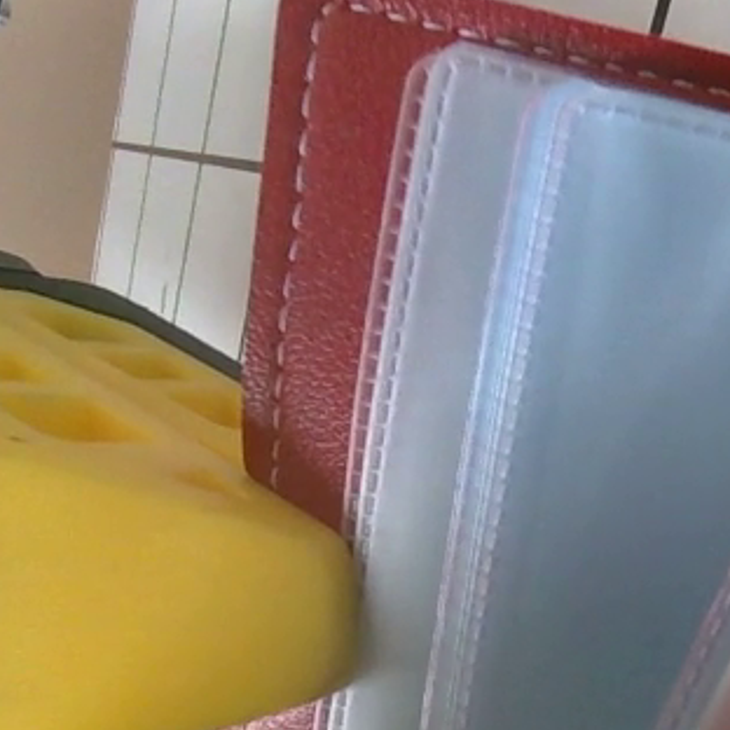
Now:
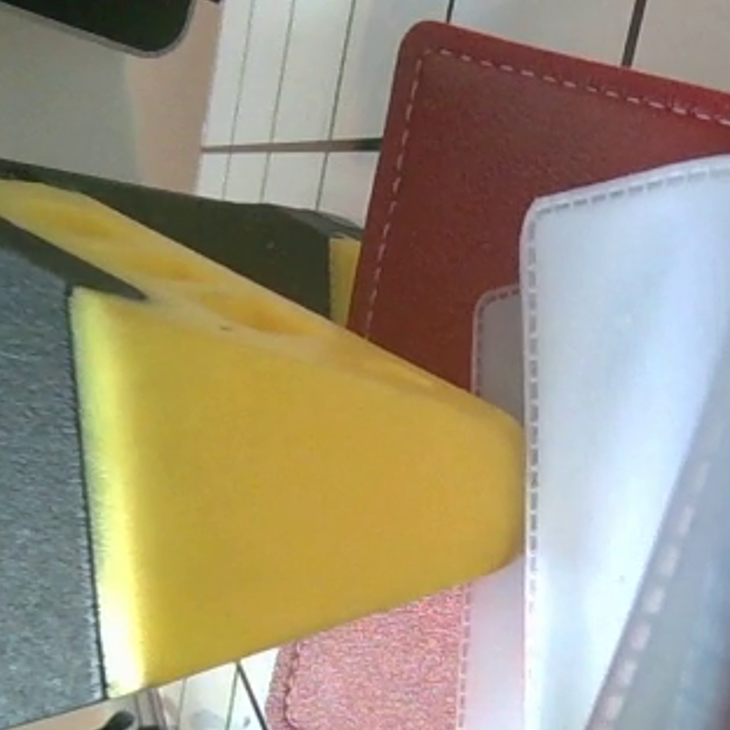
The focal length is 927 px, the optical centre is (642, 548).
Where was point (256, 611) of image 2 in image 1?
moved
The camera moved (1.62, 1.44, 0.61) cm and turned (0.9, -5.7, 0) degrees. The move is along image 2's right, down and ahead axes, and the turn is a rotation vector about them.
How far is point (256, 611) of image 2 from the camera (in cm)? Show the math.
Match in image 1: it moved, so can't triangulate
Depth by eye ≈ 8.3 cm
